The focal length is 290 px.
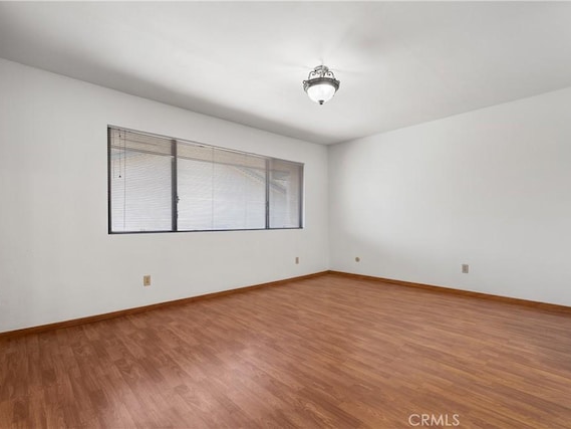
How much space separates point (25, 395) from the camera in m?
1.75

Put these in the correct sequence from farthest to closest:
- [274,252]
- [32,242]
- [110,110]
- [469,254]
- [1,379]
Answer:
[274,252], [469,254], [110,110], [32,242], [1,379]

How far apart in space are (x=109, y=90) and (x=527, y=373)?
4.52m

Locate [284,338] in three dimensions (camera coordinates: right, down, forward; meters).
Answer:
(-0.01, 1.12, 2.59)

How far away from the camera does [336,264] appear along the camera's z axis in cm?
567

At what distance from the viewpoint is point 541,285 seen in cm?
347

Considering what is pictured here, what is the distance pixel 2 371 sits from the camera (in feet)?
6.57

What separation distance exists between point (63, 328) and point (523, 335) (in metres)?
4.36

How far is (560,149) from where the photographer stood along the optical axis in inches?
132

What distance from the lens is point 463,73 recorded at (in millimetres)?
2938

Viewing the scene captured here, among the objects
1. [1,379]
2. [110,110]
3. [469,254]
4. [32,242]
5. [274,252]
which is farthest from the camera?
[274,252]

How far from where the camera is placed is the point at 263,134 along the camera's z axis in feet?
15.5

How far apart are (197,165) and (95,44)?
1.75 meters

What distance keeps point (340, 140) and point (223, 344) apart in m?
4.19

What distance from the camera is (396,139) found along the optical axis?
4790 mm

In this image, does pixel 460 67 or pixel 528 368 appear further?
pixel 460 67

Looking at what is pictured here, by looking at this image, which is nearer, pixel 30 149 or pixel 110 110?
pixel 30 149

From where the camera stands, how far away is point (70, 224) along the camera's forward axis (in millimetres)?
2883

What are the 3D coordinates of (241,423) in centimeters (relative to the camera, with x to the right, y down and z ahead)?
(-23, 110, 151)

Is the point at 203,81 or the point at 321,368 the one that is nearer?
the point at 321,368

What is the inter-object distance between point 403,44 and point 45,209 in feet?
11.8

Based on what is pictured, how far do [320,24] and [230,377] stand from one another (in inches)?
102

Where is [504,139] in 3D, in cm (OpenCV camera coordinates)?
(283, -97, 374)
